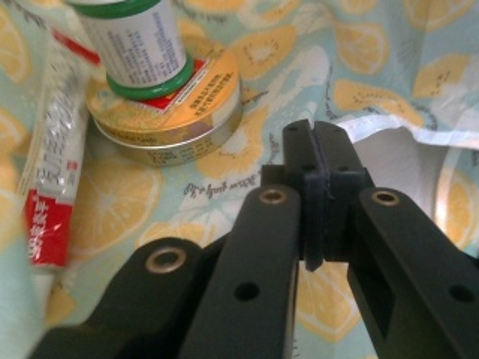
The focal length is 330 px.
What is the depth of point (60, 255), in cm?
13.9
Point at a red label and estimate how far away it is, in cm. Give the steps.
Pixel: (47, 214)
Edges: (41, 263), (49, 198)
Size in pixels = √((49 − 41)² + (263 − 198)²) = 65 px
Actual size ≈ 2.8 cm
Distance from the camera = focal length × actual size / size in pixels = 330 × 2.8 / 65 = 14.2 cm
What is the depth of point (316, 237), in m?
0.090
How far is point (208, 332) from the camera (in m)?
0.046
